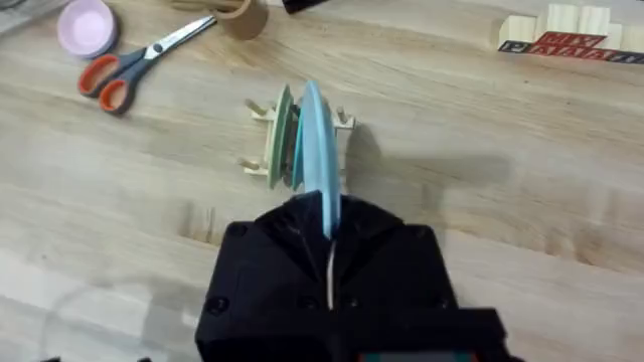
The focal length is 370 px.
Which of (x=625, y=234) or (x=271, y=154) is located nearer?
(x=271, y=154)

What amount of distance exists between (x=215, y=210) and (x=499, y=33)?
1.346 feet

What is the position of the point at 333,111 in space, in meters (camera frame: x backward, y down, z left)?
(-0.459, -0.081, -0.009)

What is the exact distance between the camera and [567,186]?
1.386ft

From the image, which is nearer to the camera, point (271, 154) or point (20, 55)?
point (271, 154)

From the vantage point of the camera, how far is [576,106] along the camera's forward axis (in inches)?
16.86

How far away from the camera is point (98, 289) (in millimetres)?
475

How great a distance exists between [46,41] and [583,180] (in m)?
0.717

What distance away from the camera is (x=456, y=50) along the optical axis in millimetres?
449

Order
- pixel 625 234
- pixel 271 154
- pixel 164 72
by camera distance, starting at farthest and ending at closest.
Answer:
1. pixel 164 72
2. pixel 625 234
3. pixel 271 154

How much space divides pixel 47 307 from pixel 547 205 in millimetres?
637

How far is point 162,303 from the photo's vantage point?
464 mm

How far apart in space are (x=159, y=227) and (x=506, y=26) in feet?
1.597

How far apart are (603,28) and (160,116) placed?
0.518 m

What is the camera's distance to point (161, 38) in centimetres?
49.4

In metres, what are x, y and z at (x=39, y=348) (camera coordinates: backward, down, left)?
(-0.477, 0.225, 0.372)

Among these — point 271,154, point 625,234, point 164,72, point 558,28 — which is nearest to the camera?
point 271,154

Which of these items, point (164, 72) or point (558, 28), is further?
point (164, 72)

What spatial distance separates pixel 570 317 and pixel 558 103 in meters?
0.245

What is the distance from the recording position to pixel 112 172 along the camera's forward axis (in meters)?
0.486

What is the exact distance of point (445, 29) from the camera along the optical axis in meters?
0.453

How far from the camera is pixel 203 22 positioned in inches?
18.98

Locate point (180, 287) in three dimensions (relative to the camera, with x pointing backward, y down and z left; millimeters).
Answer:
(-463, 141, 184)
